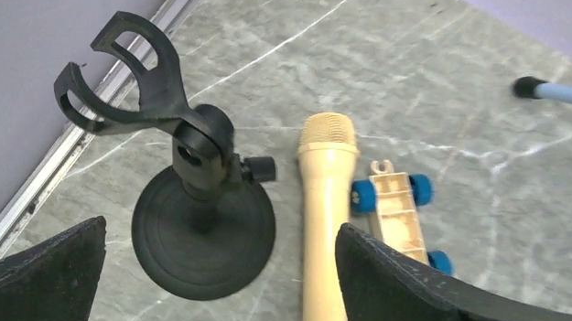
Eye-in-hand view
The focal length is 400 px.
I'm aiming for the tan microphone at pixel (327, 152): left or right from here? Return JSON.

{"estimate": "right"}

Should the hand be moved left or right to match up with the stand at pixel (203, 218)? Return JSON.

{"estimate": "left"}

